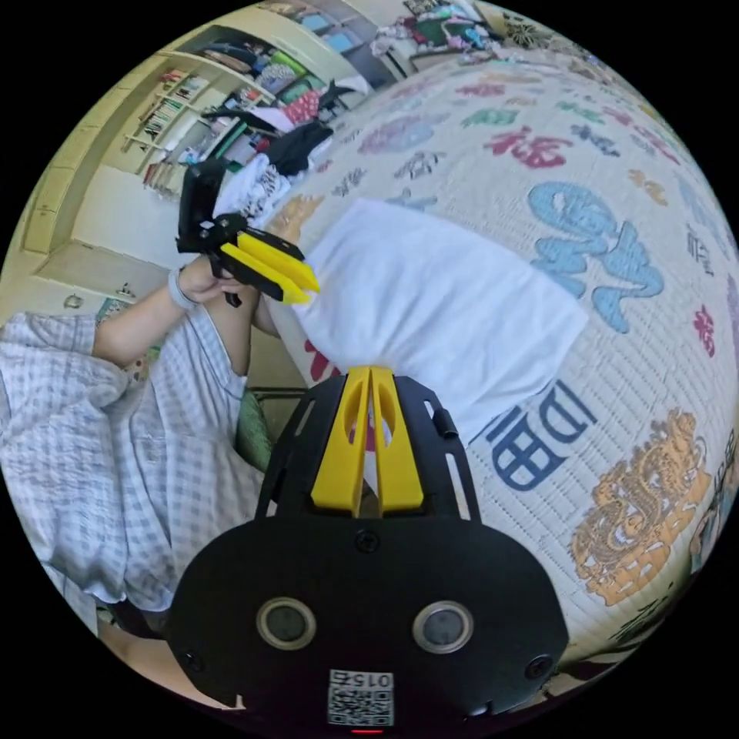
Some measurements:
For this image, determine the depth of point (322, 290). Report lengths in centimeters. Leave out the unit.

19.0

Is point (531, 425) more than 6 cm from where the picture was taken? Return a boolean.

true

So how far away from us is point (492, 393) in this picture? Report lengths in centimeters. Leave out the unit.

12.1

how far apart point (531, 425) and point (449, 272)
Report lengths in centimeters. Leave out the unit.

11.7

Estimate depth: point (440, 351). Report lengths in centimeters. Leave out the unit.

13.9

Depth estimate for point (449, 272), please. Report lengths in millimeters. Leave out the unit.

140

